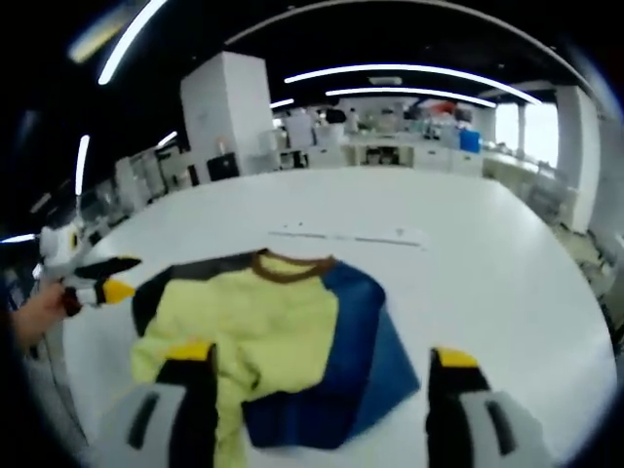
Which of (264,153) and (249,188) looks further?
(264,153)

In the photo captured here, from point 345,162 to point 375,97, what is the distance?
13.496 feet

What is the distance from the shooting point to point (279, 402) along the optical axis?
5.24 inches

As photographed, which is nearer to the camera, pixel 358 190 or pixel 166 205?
pixel 358 190

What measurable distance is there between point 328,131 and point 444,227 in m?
2.114

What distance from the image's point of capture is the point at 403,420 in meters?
0.116

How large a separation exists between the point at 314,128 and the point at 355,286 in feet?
7.570

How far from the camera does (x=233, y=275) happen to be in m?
0.309

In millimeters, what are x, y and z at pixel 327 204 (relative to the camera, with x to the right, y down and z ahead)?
(21, -122, 510)

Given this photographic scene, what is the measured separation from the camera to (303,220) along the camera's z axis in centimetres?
44.6

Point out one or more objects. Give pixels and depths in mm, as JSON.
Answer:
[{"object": "strip", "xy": [345, 236], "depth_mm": 367}]

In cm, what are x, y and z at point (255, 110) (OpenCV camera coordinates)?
(-95.7, -216.5, 248.5)

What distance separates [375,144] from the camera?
6.338 feet

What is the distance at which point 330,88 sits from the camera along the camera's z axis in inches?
172.93

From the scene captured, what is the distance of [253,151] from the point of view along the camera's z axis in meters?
2.587

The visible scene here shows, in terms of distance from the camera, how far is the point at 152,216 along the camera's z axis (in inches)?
33.17

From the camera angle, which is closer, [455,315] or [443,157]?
[455,315]

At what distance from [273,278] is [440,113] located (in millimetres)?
6006
